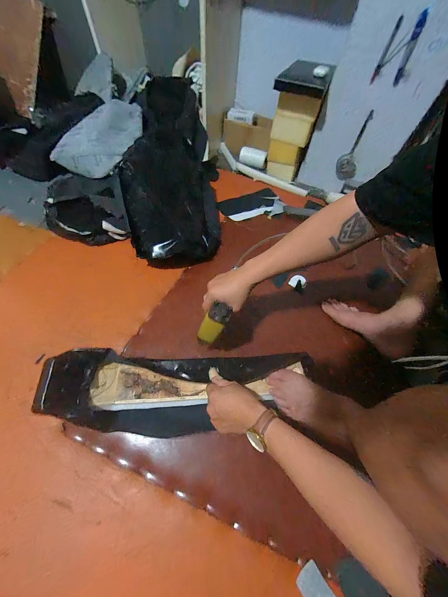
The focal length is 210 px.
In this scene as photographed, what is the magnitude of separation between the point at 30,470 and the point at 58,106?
1385mm

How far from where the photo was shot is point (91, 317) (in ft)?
1.968

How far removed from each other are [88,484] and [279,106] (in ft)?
3.962

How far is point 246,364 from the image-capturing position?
490mm

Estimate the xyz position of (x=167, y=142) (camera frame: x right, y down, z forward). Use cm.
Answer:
(-21.4, -59.2, 80.3)

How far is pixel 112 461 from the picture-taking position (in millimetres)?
425

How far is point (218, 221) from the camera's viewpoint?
82.1 cm

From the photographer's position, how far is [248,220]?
0.837 m

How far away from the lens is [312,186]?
3.117ft

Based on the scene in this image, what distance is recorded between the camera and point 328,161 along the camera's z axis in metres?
0.891

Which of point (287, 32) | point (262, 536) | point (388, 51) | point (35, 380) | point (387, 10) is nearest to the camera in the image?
point (262, 536)

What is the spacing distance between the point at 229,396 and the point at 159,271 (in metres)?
0.443

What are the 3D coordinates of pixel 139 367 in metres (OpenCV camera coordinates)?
(-0.180, 0.146, 0.452)

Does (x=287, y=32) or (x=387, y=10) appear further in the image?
(x=287, y=32)

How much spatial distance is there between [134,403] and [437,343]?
2.084 feet

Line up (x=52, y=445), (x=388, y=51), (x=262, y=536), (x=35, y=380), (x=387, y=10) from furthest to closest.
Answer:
1. (x=388, y=51)
2. (x=387, y=10)
3. (x=35, y=380)
4. (x=52, y=445)
5. (x=262, y=536)

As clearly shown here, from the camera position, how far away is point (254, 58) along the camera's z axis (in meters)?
1.031

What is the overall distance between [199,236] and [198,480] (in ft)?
2.107

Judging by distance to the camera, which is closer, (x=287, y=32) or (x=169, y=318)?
(x=169, y=318)

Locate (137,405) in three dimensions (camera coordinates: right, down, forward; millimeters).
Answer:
(-174, 216, 429)

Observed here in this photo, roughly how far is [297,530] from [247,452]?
0.145 meters

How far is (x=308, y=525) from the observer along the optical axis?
391mm

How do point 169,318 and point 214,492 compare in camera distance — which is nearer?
point 214,492
